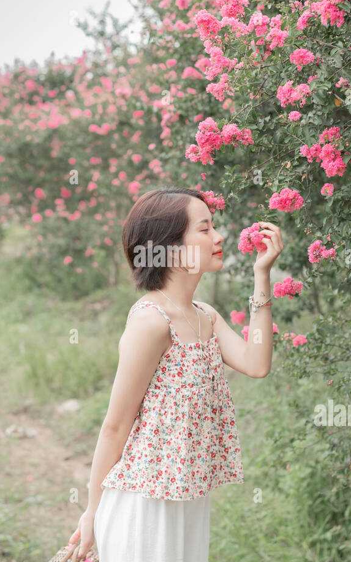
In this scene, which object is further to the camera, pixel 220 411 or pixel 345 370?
pixel 345 370

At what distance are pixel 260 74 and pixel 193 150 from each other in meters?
0.29

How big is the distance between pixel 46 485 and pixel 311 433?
1916 mm

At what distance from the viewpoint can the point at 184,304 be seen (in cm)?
210

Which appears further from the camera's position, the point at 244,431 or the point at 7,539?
the point at 244,431

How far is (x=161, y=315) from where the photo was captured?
77.4 inches

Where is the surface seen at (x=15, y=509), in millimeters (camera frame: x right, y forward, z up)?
(-895, 4004, -1277)

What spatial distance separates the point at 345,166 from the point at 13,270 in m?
7.56

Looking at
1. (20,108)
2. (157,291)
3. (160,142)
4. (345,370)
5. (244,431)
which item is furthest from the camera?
(20,108)

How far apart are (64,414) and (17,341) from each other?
148 centimetres

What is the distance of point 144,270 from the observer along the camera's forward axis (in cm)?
206

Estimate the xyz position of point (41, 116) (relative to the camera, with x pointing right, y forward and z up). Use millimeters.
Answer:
(-1532, 8206, 1885)

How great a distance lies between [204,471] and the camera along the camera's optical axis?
201cm

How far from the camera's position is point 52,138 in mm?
8151

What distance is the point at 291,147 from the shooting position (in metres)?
2.13

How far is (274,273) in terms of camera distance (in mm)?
5956

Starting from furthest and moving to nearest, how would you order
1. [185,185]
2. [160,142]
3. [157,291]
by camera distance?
[160,142] → [185,185] → [157,291]

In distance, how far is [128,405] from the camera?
1.94m

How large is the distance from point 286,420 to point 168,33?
2.15 metres

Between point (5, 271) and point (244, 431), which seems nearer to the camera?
point (244, 431)

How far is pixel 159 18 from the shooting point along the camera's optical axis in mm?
5642

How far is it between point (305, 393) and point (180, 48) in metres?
1.90

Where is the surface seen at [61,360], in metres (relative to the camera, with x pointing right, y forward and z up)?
(-0.96, 6.02, -0.67)
